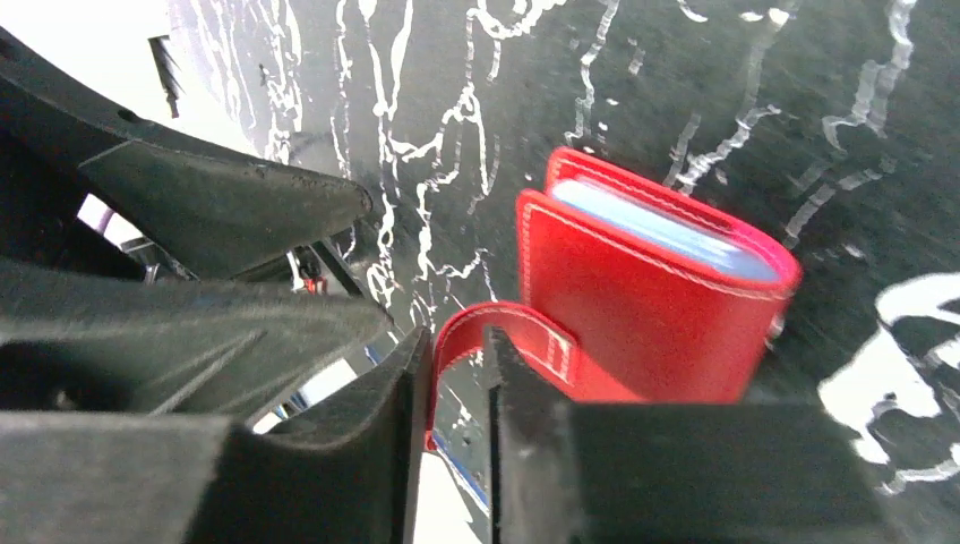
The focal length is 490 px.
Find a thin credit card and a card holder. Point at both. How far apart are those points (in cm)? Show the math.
Thin credit card: at (615, 209), depth ≈ 13.4 cm
Card holder: at (637, 328), depth ≈ 13.2 cm
Gap across the image ≈ 3.3 cm
Depth gap = 13.4 - 13.2 = 0.2 cm
Straight-line distance = √(gap across the image² + depth gap²) = √(3.3² + 0.2²) = 3.3 cm
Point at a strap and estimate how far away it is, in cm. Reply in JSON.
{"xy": [461, 345], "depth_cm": 16.9}
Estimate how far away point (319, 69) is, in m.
0.264
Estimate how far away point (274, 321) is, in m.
0.130
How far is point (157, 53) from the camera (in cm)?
52.6
